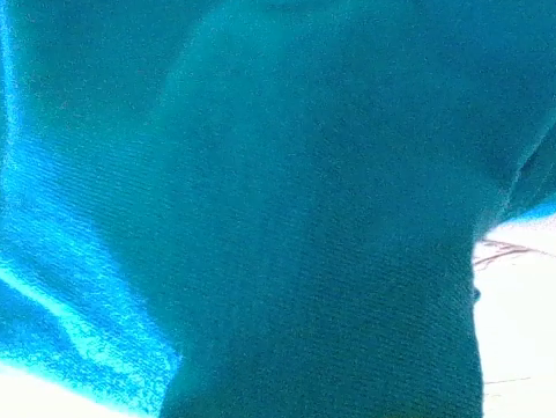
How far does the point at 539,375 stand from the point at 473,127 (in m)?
0.09

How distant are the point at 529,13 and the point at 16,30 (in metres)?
0.17

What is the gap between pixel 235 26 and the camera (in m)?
0.14

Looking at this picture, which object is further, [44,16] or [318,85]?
[44,16]

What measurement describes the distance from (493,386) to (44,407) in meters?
0.21

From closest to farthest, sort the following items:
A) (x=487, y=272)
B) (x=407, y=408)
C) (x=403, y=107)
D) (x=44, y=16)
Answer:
(x=407, y=408), (x=403, y=107), (x=487, y=272), (x=44, y=16)

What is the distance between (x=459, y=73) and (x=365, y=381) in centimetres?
9.5

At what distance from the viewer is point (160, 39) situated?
0.16 metres

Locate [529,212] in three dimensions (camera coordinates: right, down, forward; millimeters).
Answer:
(79, 1, 138)

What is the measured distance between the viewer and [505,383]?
148 millimetres

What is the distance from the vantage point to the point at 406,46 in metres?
0.13

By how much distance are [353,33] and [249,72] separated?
1.26 inches

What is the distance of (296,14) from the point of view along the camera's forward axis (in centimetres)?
13.8

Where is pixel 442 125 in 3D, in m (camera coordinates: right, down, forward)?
(0.045, -0.023, 0.123)

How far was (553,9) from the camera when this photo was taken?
124 millimetres

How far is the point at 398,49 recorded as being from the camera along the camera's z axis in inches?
5.09

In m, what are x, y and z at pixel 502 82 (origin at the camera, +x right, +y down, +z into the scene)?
(0.064, -0.036, 0.127)

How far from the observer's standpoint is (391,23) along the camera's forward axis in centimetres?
13.0

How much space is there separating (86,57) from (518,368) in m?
0.18

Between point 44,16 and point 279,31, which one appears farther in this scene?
point 44,16

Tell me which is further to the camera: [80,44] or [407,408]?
[80,44]

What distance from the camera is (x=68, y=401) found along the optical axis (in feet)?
0.72

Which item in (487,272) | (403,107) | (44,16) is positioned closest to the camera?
(403,107)
